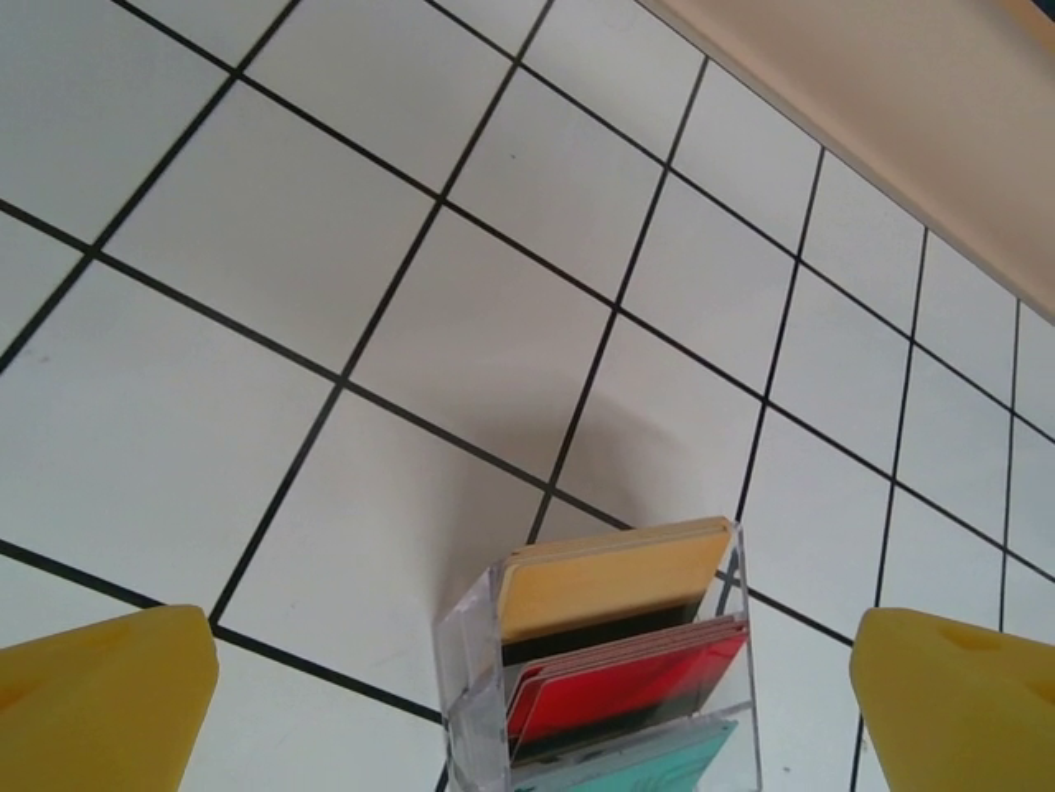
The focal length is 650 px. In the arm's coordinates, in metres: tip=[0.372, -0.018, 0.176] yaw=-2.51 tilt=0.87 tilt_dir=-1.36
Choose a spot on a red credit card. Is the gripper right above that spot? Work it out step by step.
Red credit card: pixel (562, 702)
Spot straight below the gripper: (333, 619)
Offset right in the image ≈ 0.066 m
Offset up in the image ≈ -0.025 m
Image right, in the arm's axes = (cos(yaw), sin(yaw)) = (cos(-2.51), sin(-2.51)) = (-0.807, -0.590)
Image up, in the arm's axes = (-sin(yaw), cos(yaw)) = (0.590, -0.807)
Move = offset right * image right + offset up * image up = 0.066 * (-0.807, -0.590) + (-0.025) * (0.590, -0.807) = (-0.068, -0.019) m
Goal = tip + move = (0.372, -0.018) + (-0.068, -0.019) = (0.304, -0.037) m
Distance to move = sqrt((-0.068)^2 + (-0.019)^2) = 0.071 m
Lined up (within 0.02 m)? 0.071 >= 0.02, so no
